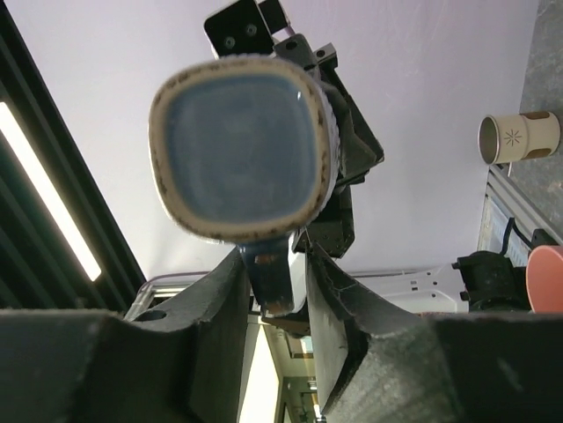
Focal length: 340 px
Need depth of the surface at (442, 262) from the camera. 87.4 cm
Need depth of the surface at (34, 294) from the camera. 192.3 cm
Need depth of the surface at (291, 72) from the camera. 7.4 cm
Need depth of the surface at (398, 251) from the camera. 87.1 cm
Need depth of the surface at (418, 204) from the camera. 79.2 cm
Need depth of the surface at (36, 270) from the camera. 195.5 cm
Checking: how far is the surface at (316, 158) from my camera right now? 7.9 cm
